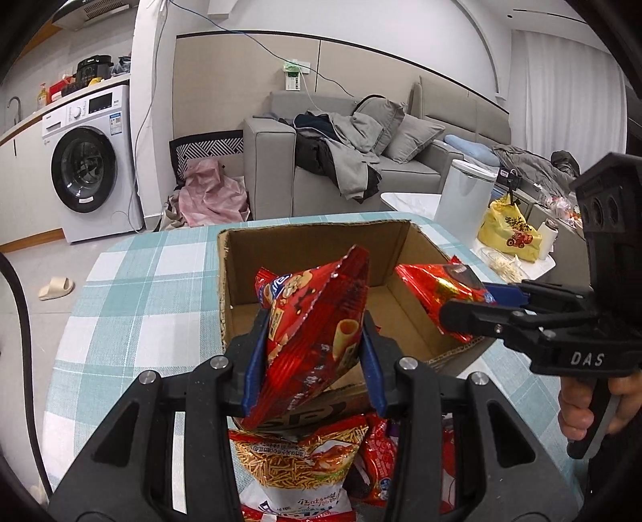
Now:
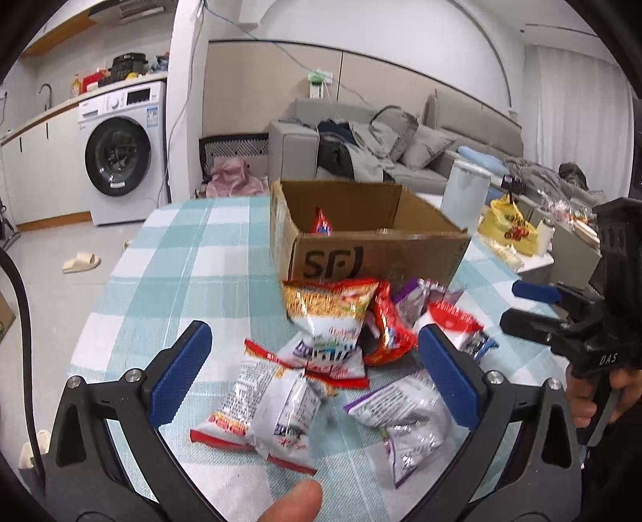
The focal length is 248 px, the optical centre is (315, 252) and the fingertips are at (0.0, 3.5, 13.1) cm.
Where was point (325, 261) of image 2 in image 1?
[286, 419]
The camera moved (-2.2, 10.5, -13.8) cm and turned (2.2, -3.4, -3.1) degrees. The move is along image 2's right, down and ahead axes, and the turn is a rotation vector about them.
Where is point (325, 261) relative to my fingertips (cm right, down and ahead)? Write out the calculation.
Match in image 1: (286, 419)
Lens distortion: too large to triangulate
Depth by eye ≈ 26.5 cm
Right of the camera = (x - centre x) * depth / focal length = (325 - 315) * 26.5 / 248 = 1.1 cm
Down from the camera = (y - centre y) * depth / focal length = (261 - 252) * 26.5 / 248 = 1.0 cm
Offset = (right, down, depth) - fingertips = (1.1, 1.0, 26.5) - (0.0, 3.5, 13.1) = (1.1, -2.5, 13.4) cm
Is that point where the fingertips would close? no
